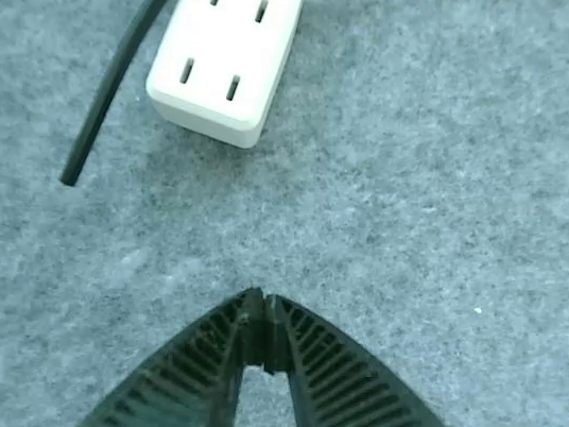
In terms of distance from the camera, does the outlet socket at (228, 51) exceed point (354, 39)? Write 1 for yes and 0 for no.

0

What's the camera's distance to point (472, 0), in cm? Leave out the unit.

14.4

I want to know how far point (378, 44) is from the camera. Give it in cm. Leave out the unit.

14.5

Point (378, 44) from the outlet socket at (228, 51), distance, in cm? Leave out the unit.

4.8

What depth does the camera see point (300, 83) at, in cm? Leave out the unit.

14.5

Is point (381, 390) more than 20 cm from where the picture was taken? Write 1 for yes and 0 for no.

0

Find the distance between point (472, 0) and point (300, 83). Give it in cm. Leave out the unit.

5.8

